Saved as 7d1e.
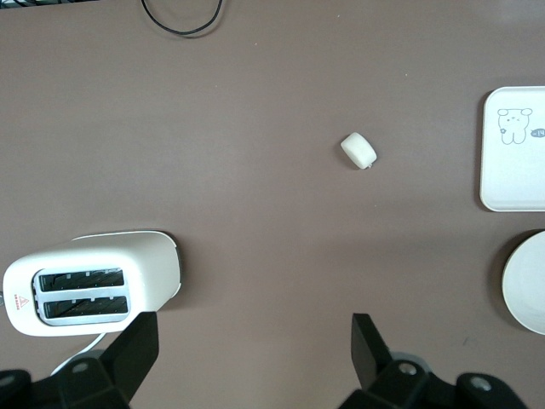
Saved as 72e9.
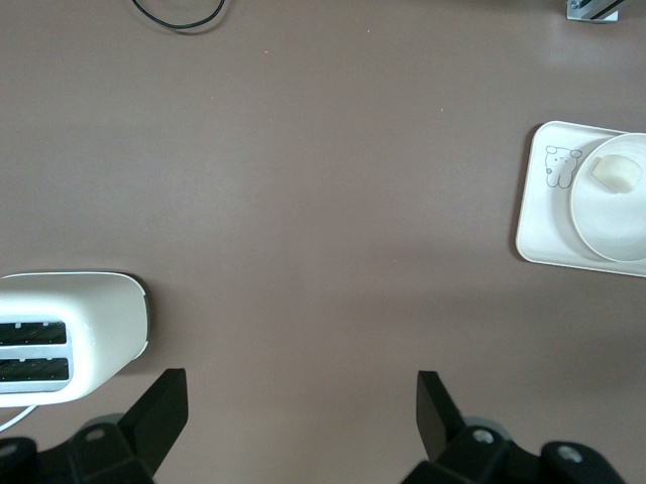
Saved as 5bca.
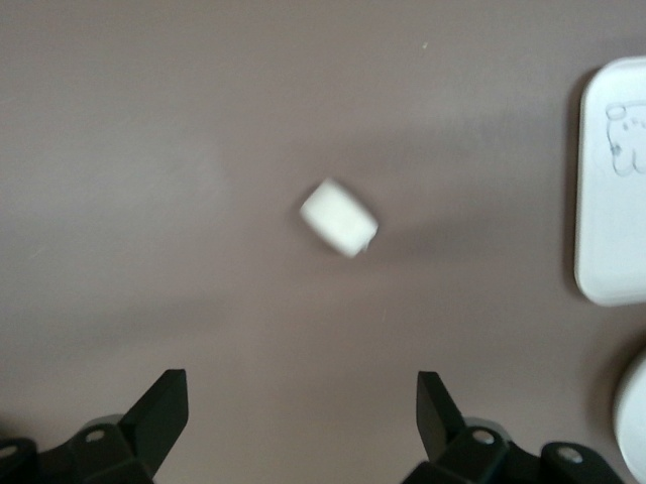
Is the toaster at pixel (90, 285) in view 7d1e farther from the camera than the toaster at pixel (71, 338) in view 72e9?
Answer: yes
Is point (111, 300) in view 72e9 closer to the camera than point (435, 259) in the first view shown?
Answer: yes
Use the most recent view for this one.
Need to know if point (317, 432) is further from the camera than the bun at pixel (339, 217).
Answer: yes
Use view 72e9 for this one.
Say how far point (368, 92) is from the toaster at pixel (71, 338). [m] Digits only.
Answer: 0.509
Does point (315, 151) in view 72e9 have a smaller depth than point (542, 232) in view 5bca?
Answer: no
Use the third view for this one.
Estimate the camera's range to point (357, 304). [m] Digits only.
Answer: 0.370
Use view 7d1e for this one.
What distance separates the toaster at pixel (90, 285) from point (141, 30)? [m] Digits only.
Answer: 0.462
